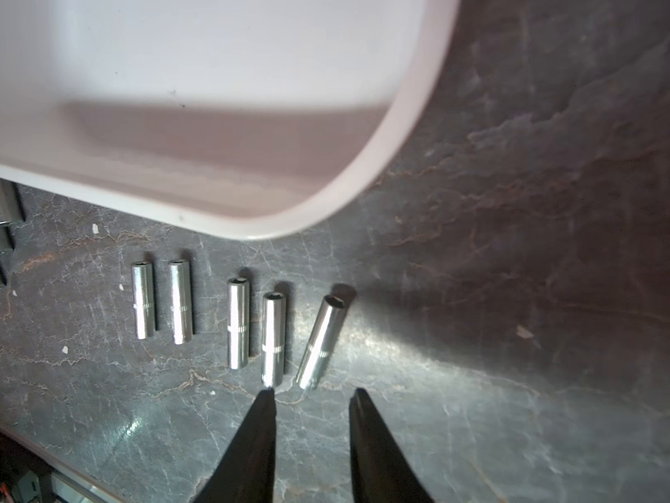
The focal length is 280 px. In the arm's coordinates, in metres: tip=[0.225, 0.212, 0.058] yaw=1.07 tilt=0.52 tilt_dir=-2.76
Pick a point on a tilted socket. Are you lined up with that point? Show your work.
Tilted socket: pixel (322, 342)
Going straight down, the gripper lands at: (349, 343)
Gap right in the image ≈ -0.011 m
Gap up in the image ≈ 0.003 m
Image right, in the arm's axes = (cos(yaw), sin(yaw)) = (cos(1.07), sin(1.07)) = (0.480, 0.877)
Image up, in the arm's axes = (-sin(yaw), cos(yaw)) = (-0.877, 0.480)
Move = gap right × image right + gap up × image up = -0.011 × (0.480, 0.877) + 0.003 × (-0.877, 0.480) = (-0.008, -0.008) m
New position = tip + move = (0.225, 0.212) + (-0.008, -0.008) = (0.217, 0.204) m
Distance to move = √((-0.008)² + (-0.008)²) = 0.011 m
Lined up (within 0.02 m)? 0.011 < 0.02, so yes
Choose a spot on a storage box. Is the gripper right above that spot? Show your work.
Storage box: pixel (390, 143)
Going straight down, the gripper lands at: (349, 343)
Gap right in the image ≈ 0.026 m
Gap up in the image ≈ 0.076 m
Image right, in the arm's axes = (cos(yaw), sin(yaw)) = (cos(1.07), sin(1.07)) = (0.480, 0.877)
Image up, in the arm's axes = (-sin(yaw), cos(yaw)) = (-0.877, 0.480)
Move = gap right × image right + gap up × image up = 0.026 × (0.480, 0.877) + 0.076 × (-0.877, 0.480) = (-0.054, 0.059) m
New position = tip + move = (0.225, 0.212) + (-0.054, 0.059) = (0.171, 0.271) m
Distance to move = √((-0.054)² + 0.059²) = 0.080 m
Lined up (within 0.02 m)? 0.080 ≥ 0.02, so no
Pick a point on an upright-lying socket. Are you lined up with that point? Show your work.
Upright-lying socket: pixel (272, 340)
Going straight down, the gripper lands at: (349, 343)
Gap right in the image ≈ -0.038 m
Gap up in the image ≈ -0.001 m
Image right, in the arm's axes = (cos(yaw), sin(yaw)) = (cos(1.07), sin(1.07)) = (0.480, 0.877)
Image up, in the arm's axes = (-sin(yaw), cos(yaw)) = (-0.877, 0.480)
Move = gap right × image right + gap up × image up = -0.038 × (0.480, 0.877) + (-0.001) × (-0.877, 0.480) = (-0.017, -0.034) m
New position = tip + move = (0.225, 0.212) + (-0.017, -0.034) = (0.208, 0.178) m
Distance to move = √((-0.017)² + (-0.034)²) = 0.038 m
Lined up (within 0.02 m)? 0.038 ≥ 0.02, so no
